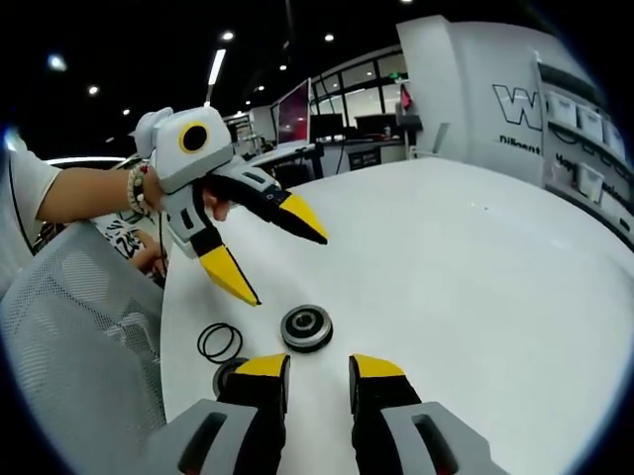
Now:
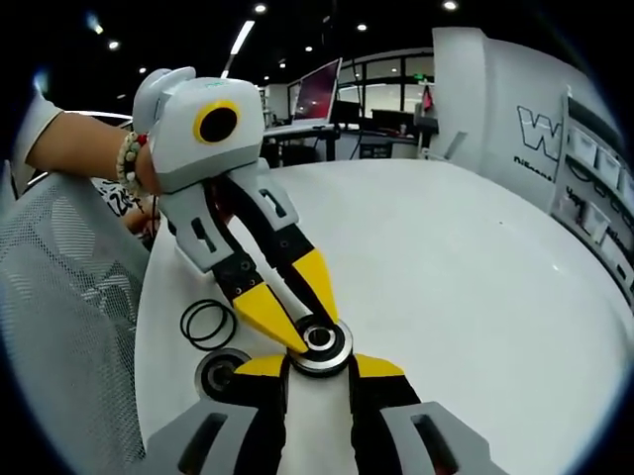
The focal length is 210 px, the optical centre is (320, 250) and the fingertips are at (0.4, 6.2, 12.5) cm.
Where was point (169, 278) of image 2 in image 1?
[184, 305]
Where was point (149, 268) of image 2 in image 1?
[165, 298]
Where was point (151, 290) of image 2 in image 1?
[169, 318]
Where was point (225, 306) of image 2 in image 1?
[232, 326]
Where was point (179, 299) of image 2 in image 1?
[194, 324]
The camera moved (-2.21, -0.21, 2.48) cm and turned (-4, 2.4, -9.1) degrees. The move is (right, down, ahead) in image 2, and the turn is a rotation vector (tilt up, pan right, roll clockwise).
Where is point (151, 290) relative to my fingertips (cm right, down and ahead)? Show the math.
In image 1: (169, 318)
Lens distortion: too large to triangulate
Estimated depth ≈ 17.0 cm
Right of the camera ≈ -18.2 cm
Down from the camera ≈ 4.3 cm
Offset = (right, down, depth) - fingertips = (-18.2, 4.3, 17.0) - (0.4, 6.2, 12.5) = (-18.6, -1.9, 4.5) cm
Is that point where the fingertips would close? no
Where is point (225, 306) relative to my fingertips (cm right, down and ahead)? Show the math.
In image 1: (232, 326)
Lens distortion: too large to triangulate
Estimated depth ≈ 16.2 cm
Right of the camera ≈ -8.1 cm
Down from the camera ≈ 4.8 cm
Offset = (right, down, depth) - fingertips = (-8.1, 4.8, 16.2) - (0.4, 6.2, 12.5) = (-8.5, -1.4, 3.7) cm
Is that point where the fingertips would close? no
